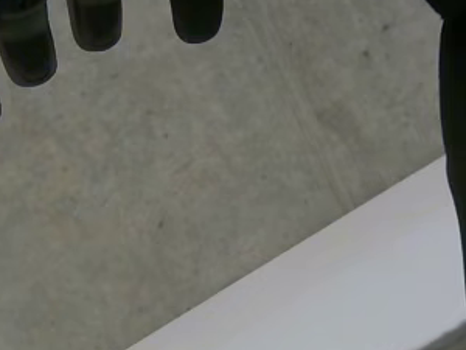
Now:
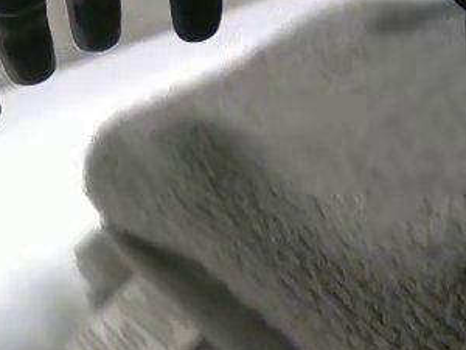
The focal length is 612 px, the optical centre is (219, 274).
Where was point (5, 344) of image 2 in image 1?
out of view
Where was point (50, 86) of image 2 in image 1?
[360, 221]
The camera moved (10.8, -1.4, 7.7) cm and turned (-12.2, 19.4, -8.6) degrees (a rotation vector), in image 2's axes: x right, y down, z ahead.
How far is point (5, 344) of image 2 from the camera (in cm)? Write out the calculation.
In image 1: out of view, so can't triangulate
Depth by eye ≈ 36.4 cm
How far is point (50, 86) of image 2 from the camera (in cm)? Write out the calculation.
In image 1: (360, 221)
Lens distortion: small
With the camera's turn undone = (360, 221) rotated by (12.2, -19.4, 8.6) degrees = (168, 94)
Disparity in x = 168 - 50 = 118 px
Pixels from centre = 168 - 219 = -51 px
Depth = (focal length × move right - pixels from centre × move ahead) / disparity = (612 × 10.8 - (-51) × 7.7) / 118 = (6609.6 - (-392.7)) / 118 = 7002.3 / 118 = 59.3 cm
